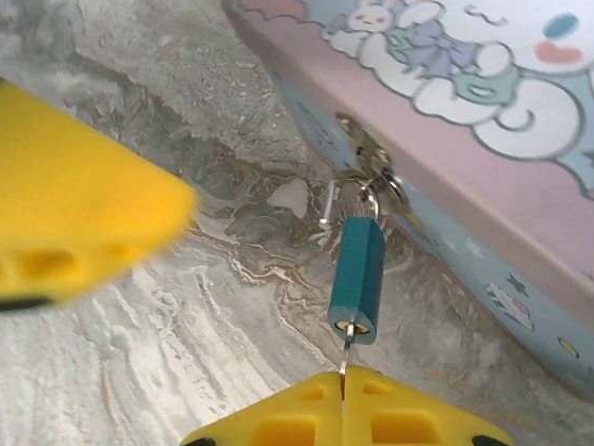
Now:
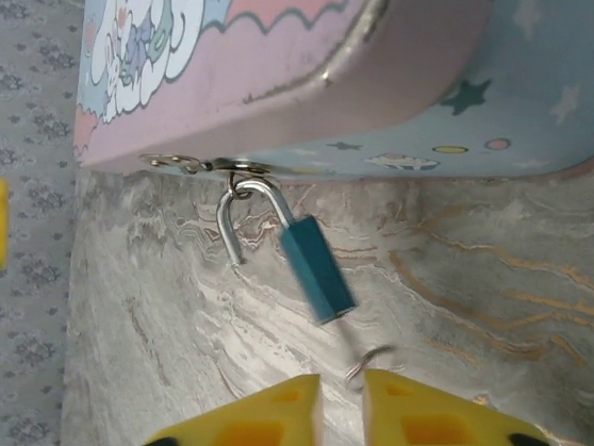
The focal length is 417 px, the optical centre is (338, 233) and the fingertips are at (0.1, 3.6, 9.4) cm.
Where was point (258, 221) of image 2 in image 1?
[268, 260]
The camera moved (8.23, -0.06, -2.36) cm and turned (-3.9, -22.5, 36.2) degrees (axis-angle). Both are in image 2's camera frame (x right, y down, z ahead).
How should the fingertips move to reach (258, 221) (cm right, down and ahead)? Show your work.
In image 1: (268, 260)
Lens distortion: small
With the camera's turn undone = (268, 260) rotated by (3.9, 22.5, -36.2) degrees = (444, 219)
Disparity in x = 444 − 258 = 186 px
Pixels from centre = 444 − 338 = 106 px
Depth = (focal length × move right − pixels from centre × move ahead) ÷ disparity = (417 × 8.23 − 106 × (-2.36)) ÷ 186 = (3431.91 − (-250.16)) ÷ 186 = 3682.07 ÷ 186 = 19.8 cm
Right of the camera = (x − centre x) × depth ÷ focal length = (258 − 338) × 19.8 ÷ 417 = -3.8 cm
Down from the camera = (y − centre y) × depth ÷ focal length = (221 − 233) × 19.8 ÷ 417 = -0.6 cm
Offset = (right, down, depth) − fingertips = (-3.8, -0.6, 19.8) − (0.1, 3.6, 9.4) = (-3.9, -4.2, 10.4) cm
Would the fingertips close on that exact spot? no
